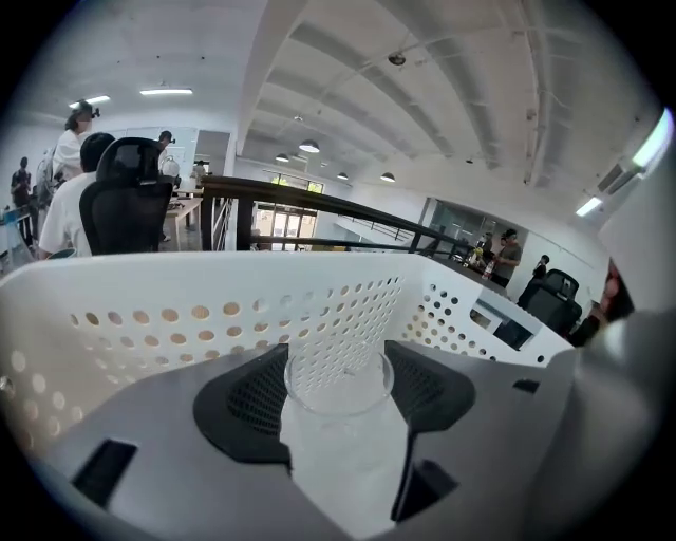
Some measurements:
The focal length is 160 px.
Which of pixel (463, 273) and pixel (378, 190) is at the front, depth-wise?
pixel (463, 273)

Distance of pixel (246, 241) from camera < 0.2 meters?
no

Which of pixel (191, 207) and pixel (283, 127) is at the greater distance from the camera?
pixel (283, 127)

